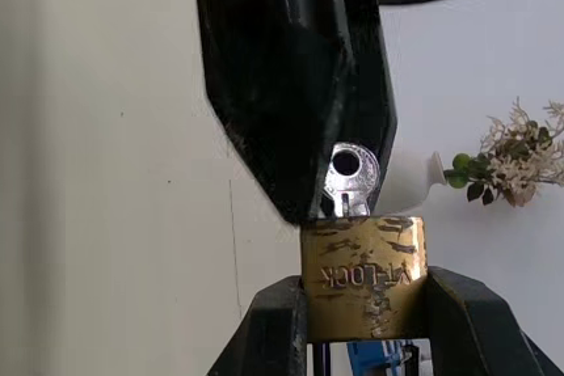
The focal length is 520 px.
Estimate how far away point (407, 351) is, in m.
0.104
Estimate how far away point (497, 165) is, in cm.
67.0
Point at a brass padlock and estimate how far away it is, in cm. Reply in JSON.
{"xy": [365, 265], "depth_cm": 9.5}
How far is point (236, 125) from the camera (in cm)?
9.3
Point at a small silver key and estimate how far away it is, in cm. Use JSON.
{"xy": [350, 184], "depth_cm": 10.3}
